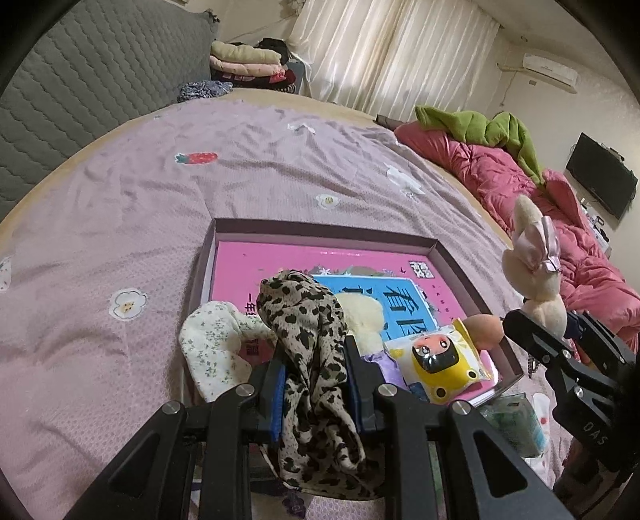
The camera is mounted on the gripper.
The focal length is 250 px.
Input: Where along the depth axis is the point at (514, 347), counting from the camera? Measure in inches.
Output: Roughly 10.5 in.
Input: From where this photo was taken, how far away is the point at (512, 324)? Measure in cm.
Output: Roughly 11.3 cm.
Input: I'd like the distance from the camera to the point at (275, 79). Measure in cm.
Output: Roughly 124.9 cm.
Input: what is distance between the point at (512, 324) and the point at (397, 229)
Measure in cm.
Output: Roughly 27.0 cm.
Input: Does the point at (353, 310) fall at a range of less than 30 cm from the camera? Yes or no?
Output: Yes.
